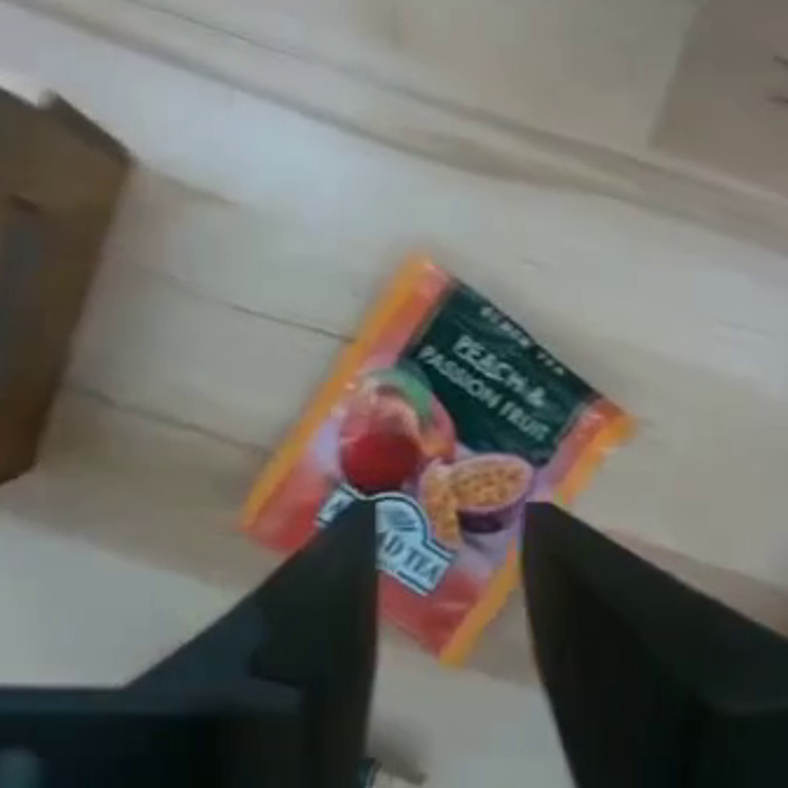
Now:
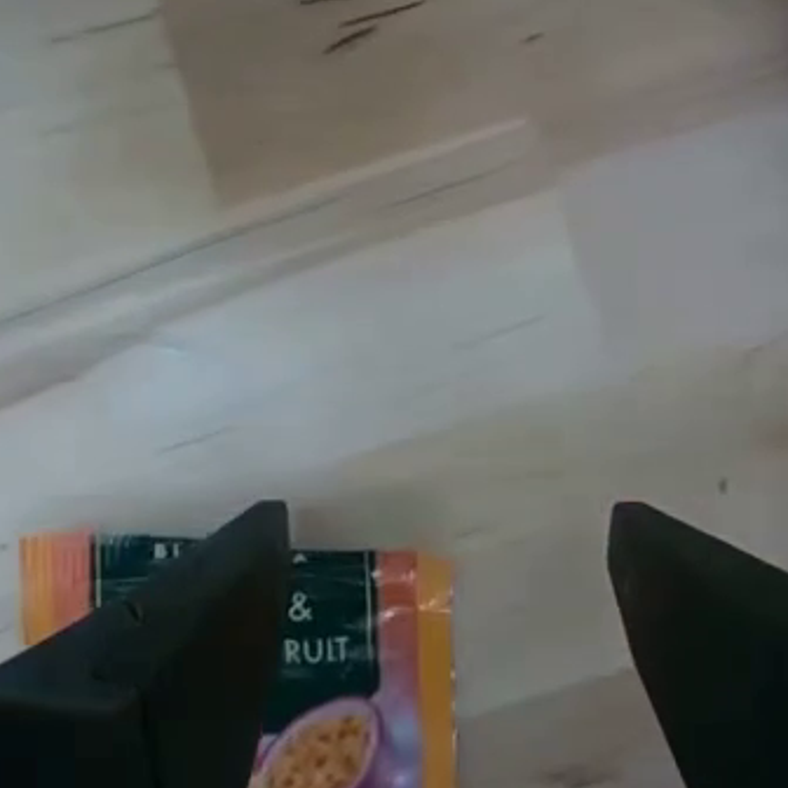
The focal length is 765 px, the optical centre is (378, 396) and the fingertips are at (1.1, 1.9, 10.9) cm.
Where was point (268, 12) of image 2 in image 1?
[757, 51]
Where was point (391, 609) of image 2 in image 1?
[579, 433]
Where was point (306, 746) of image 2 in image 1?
[486, 469]
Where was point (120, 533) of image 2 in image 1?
[473, 289]
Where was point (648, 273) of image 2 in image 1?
out of view
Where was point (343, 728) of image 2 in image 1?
[513, 474]
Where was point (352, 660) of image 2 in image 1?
[542, 444]
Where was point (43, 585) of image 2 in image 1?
[408, 287]
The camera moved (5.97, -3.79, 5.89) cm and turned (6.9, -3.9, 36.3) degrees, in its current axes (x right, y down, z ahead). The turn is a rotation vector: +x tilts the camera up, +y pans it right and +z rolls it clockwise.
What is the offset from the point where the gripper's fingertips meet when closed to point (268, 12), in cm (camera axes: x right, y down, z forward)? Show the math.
In image 1: (757, 51)
Lens distortion: small
With the camera's turn undone = (757, 51) rotated by (-6.9, 3.9, -36.3) degrees = (551, -19)
Shift in x = 551 − 268 = 283 px
Pixels from centre = 551 − 378 = 173 px
Depth = (focal length × move right − pixels from centre × move ahead) / shift = (765 × 5.97 − 173 × 5.89) / 283 = (4567.05 − 1018.97) / 283 = 3548.08 / 283 = 12.5 cm
Right of the camera = (x − centre x) × depth / focal length = (268 − 378) × 12.5 / 765 = -1.8 cm
Down from the camera = (y − centre y) × depth / focal length = (12 − 396) × 12.5 / 765 = -6.3 cm
Offset = (right, down, depth) − fingertips = (-1.8, -6.3, 12.5) − (1.1, 1.9, 10.9) = (-2.9, -8.2, 1.6) cm
Between the fingers? no
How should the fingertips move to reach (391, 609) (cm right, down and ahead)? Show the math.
In image 1: (579, 433)
Lens distortion: small
With the camera's turn undone = (579, 433) rotated by (-6.9, 3.9, -36.3) degrees = (644, 376)
Shift in x = 644 − 391 = 253 px
Pixels from centre = 644 − 378 = 266 px
Depth = (focal length × move right − pixels from centre × move ahead) / shift = (765 × 5.97 − 266 × 5.89) / 253 = (4567.05 − 1566.74) / 253 = 3000.31 / 253 = 11.9 cm
Right of the camera = (x − centre x) × depth / focal length = (391 − 378) × 11.9 / 765 = 0.2 cm
Down from the camera = (y − centre y) × depth / focal length = (609 − 396) × 11.9 / 765 = 3.3 cm
Offset = (right, down, depth) − fingertips = (0.2, 3.3, 11.9) − (1.1, 1.9, 10.9) = (-0.9, 1.4, 1.0) cm
Between the fingers? maybe
